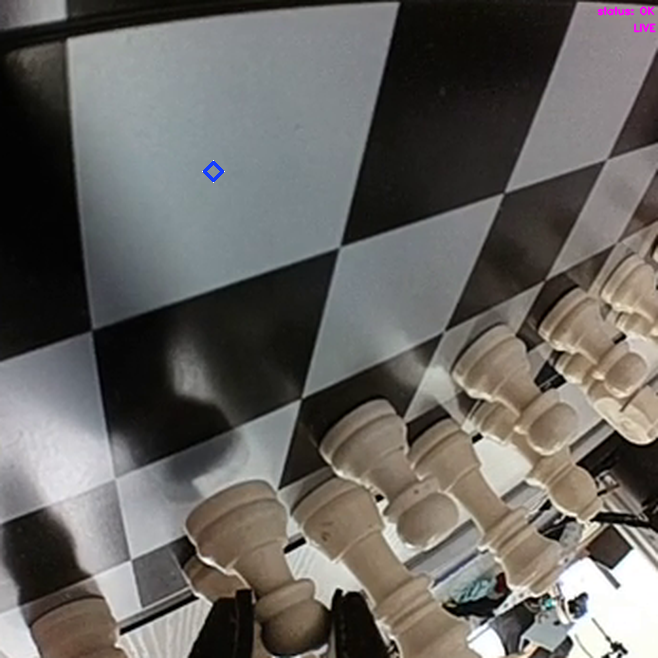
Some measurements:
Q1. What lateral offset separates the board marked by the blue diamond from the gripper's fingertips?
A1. 7 mm to the left.

